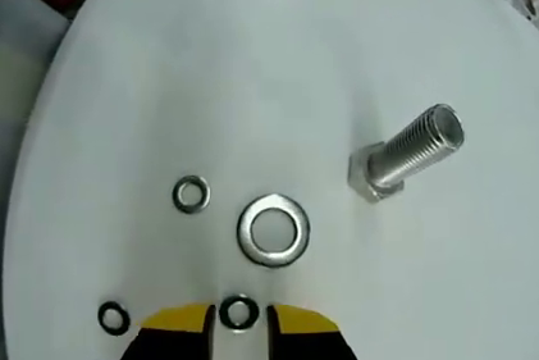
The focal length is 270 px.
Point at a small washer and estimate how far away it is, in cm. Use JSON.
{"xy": [190, 181], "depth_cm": 13.8}
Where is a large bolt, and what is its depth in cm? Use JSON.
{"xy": [380, 168], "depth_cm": 11.4}
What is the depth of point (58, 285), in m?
0.126
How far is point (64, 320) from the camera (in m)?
0.121
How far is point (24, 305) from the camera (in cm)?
12.3
